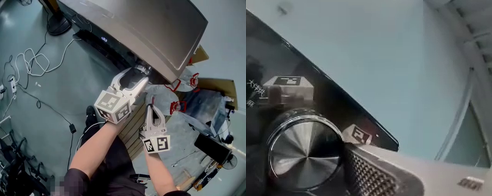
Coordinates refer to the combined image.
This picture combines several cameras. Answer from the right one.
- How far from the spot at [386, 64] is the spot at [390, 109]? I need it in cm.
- 33.9 centimeters.
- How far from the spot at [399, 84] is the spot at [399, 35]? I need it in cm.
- 40.4 centimeters.
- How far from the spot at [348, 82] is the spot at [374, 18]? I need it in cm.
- 55.5 centimeters.
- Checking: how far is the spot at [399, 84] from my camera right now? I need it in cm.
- 118.5 centimeters.
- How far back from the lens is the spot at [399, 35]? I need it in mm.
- 1172 millimeters.
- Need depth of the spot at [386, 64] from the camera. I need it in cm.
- 110.7 centimeters.
